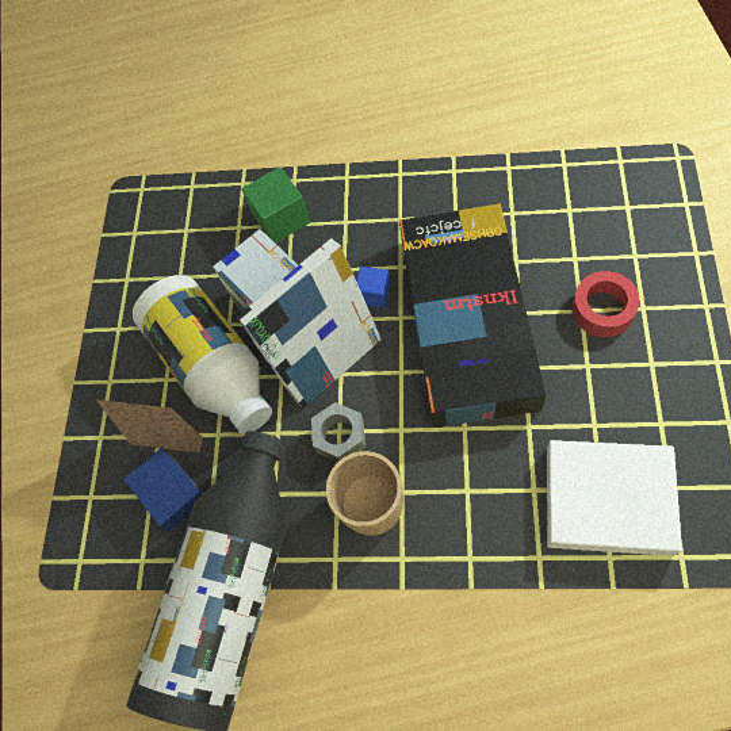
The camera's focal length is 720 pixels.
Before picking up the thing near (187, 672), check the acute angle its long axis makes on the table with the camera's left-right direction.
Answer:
76°
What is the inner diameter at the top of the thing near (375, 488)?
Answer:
5 cm
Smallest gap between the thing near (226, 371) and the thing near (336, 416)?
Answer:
3 cm
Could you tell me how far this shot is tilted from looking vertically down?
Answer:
24°
